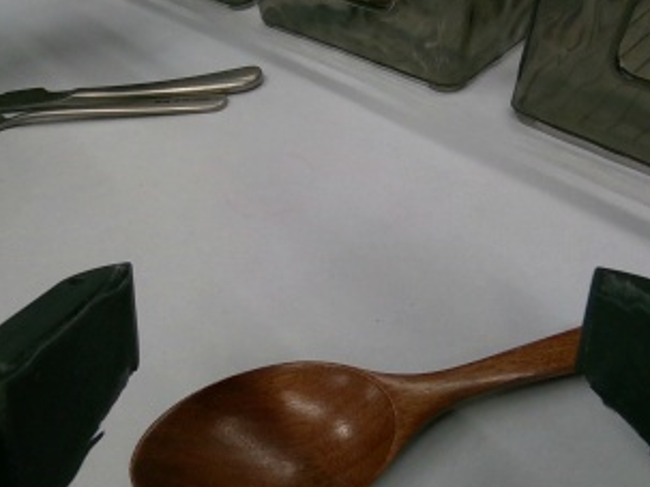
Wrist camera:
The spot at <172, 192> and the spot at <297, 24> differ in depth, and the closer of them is the spot at <172, 192>.
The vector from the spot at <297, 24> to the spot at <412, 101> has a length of 10 cm.
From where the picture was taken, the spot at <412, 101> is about 22 cm away.
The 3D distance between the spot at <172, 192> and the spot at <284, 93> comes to 8 cm.
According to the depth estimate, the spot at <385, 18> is 22 cm from the camera.
